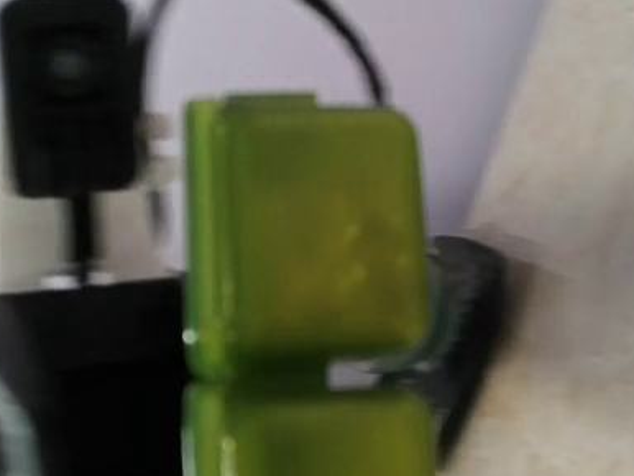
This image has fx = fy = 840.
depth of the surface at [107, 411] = 19.4cm.
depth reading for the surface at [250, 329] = 7.6cm.
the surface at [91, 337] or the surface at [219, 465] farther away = The surface at [91, 337].
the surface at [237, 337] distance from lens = 7.6cm.
